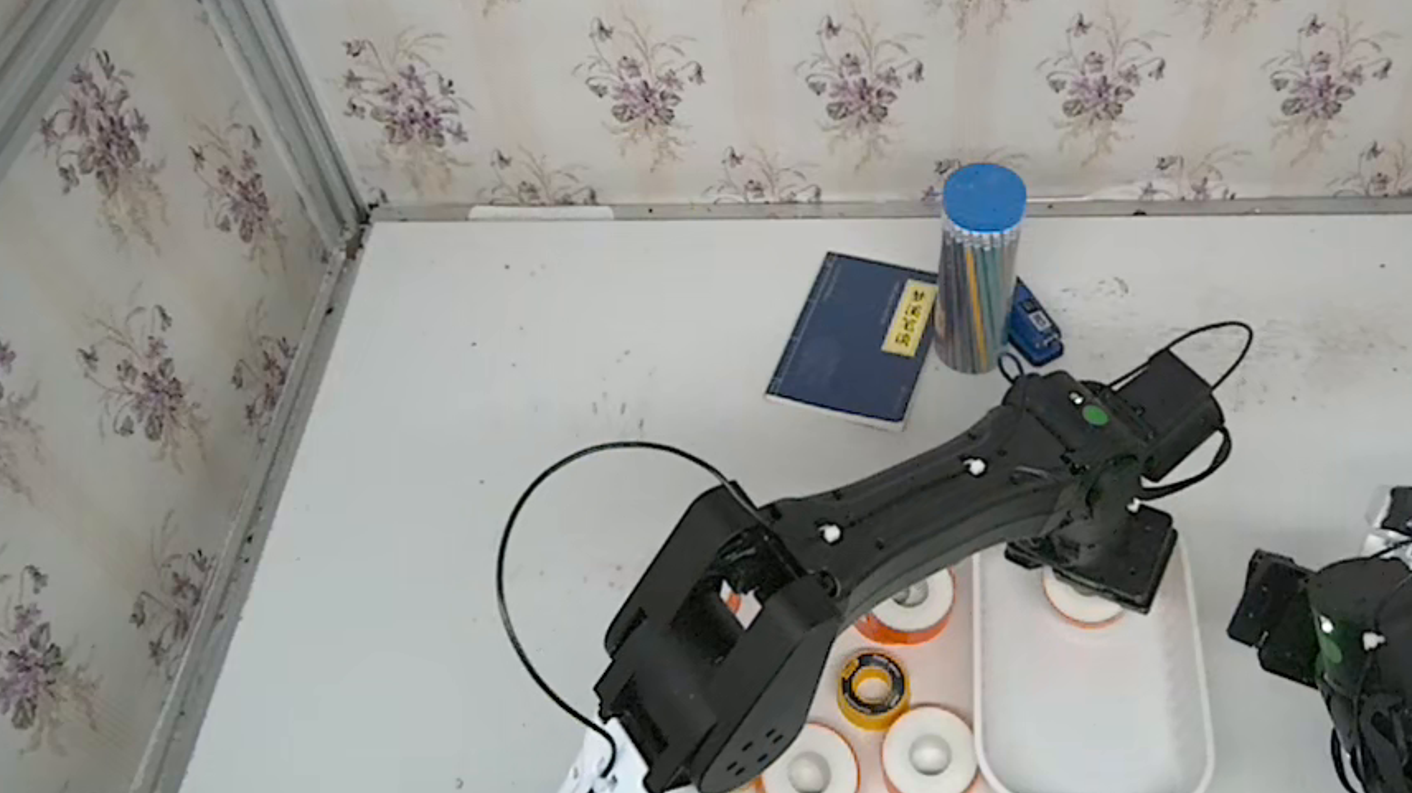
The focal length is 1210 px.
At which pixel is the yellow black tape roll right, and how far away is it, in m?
(873, 691), 0.899 m
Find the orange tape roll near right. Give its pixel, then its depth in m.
(927, 749), 0.875 m
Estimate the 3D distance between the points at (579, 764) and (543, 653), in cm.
10.9
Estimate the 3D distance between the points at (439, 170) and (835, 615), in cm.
86.5
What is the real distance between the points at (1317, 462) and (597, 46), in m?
0.761
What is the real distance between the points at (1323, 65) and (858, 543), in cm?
80.9
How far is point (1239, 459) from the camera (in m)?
1.079
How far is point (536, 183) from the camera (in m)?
1.248
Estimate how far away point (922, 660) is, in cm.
91.4
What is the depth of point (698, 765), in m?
0.558
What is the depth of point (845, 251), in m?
1.199
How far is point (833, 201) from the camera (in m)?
1.267
